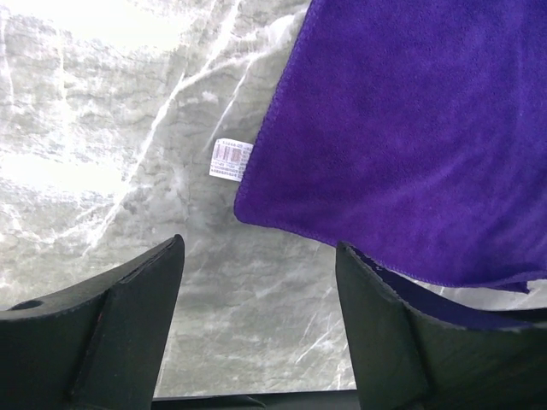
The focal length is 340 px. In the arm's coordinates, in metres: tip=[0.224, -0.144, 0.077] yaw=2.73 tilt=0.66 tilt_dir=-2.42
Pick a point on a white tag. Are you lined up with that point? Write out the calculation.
White tag: at (231, 153)
Going straight down, the gripper lands at: (229, 204)
Error right in the picture ≈ 0.002 m
Error up in the picture ≈ 0.033 m
Picture right, in the arm's axes = (cos(yaw), sin(yaw)) = (cos(2.73), sin(2.73)) = (-0.916, 0.400)
Picture up, in the arm's axes = (-sin(yaw), cos(yaw)) = (-0.400, -0.916)
Move = error right · picture right + error up · picture up = 0.002 · (-0.916, 0.400) + 0.033 · (-0.400, -0.916) = (-0.015, -0.029) m
Goal = tip + move = (0.224, -0.144) + (-0.015, -0.029) = (0.209, -0.173) m
Distance to move = √((-0.015)² + (-0.029)²) = 0.033 m
Lined up (within 0.02 m)? 0.033 ≥ 0.02, so no
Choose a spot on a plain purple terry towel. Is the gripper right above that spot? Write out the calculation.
Plain purple terry towel: at (402, 145)
Going straight down, the gripper lands at: (229, 204)
Error right in the picture ≈ 0.117 m
Error up in the picture ≈ 0.036 m
Picture right, in the arm's axes = (cos(yaw), sin(yaw)) = (cos(2.73), sin(2.73)) = (-0.916, 0.400)
Picture up, in the arm's axes = (-sin(yaw), cos(yaw)) = (-0.400, -0.916)
Move = error right · picture right + error up · picture up = 0.117 · (-0.916, 0.400) + 0.036 · (-0.400, -0.916) = (-0.122, 0.014) m
Goal = tip + move = (0.224, -0.144) + (-0.122, 0.014) = (0.102, -0.130) m
Distance to move = √((-0.122)² + 0.014²) = 0.123 m
Lined up (within 0.02 m)? 0.123 ≥ 0.02, so no
